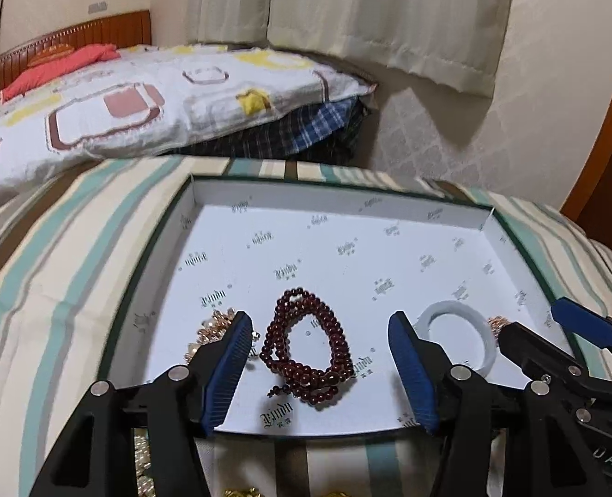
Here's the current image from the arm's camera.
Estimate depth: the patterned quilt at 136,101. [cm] 46.7
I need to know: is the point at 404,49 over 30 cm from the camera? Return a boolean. true
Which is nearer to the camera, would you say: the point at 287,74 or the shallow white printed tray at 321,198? shallow white printed tray at 321,198
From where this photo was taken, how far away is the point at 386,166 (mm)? 979
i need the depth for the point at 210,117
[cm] 53.2
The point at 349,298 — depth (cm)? 20.9
